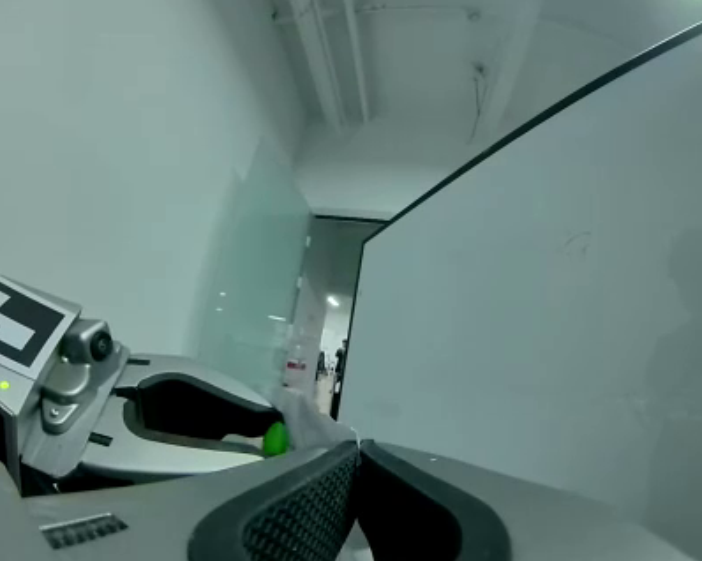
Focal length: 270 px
Tell me if the spot at (145, 207) is farther away than the spot at (399, 293). Yes or no? -> Yes
What is the distance between the camera and the spot at (455, 231)? -> 53.7 centimeters
Can you tell if the spot at (246, 207) is closer to the camera than the spot at (448, 392)? Yes or no? -> No
Estimate the distance that separates the spot at (246, 207) and the spot at (399, 293). -> 107.2 centimeters
